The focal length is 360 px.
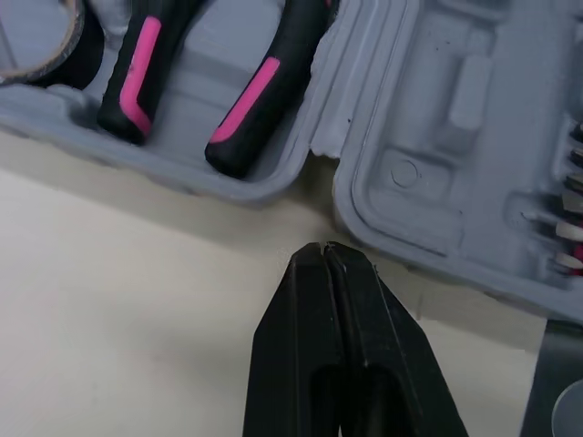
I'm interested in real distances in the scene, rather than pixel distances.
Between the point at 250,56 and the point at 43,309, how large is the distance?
0.308 ft

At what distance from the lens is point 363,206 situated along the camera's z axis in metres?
0.082

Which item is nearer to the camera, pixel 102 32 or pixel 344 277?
pixel 344 277

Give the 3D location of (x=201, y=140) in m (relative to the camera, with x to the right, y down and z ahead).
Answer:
(-0.027, -0.023, 0.105)

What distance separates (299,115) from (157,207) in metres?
0.049

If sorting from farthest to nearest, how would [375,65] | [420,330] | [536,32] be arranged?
[536,32], [375,65], [420,330]

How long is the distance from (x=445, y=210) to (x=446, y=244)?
0.022m

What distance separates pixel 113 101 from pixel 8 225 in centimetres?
5.0

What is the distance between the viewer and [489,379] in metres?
0.097

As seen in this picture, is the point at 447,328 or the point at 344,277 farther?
the point at 447,328

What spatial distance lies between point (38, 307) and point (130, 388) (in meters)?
0.035

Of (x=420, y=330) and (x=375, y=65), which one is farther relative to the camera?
(x=375, y=65)

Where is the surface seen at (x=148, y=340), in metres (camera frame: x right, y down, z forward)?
(-0.040, 0.033, 0.097)

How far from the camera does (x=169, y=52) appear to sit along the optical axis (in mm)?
101

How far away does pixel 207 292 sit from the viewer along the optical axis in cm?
10.0

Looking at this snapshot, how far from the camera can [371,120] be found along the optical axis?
88 millimetres

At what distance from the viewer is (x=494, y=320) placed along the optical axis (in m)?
0.101

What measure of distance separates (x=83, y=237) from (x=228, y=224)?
1.65 inches

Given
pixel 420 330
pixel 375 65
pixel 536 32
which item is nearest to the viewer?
pixel 420 330

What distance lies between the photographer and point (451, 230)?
0.085m

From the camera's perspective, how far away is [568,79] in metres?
0.107

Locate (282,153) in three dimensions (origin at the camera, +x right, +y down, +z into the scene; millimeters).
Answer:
(-3, -17, 89)

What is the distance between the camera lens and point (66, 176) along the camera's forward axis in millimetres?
105
